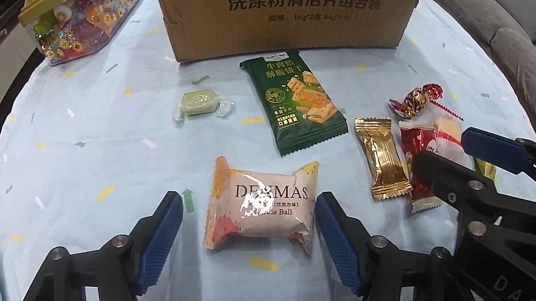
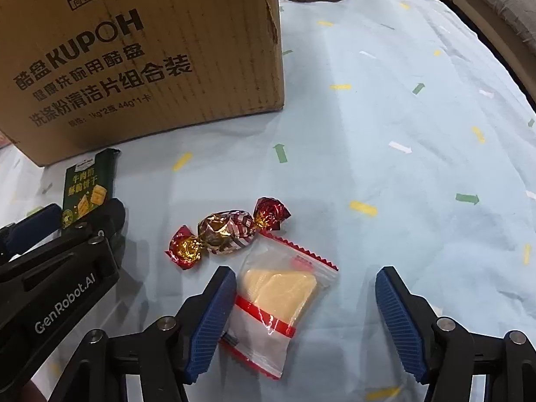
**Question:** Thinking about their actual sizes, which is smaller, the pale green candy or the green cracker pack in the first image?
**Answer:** pale green candy

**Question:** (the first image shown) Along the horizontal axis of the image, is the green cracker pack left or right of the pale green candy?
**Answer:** right

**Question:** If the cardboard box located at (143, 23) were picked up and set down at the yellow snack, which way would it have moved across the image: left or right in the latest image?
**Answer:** right

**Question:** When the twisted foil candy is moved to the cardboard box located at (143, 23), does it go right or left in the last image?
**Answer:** left

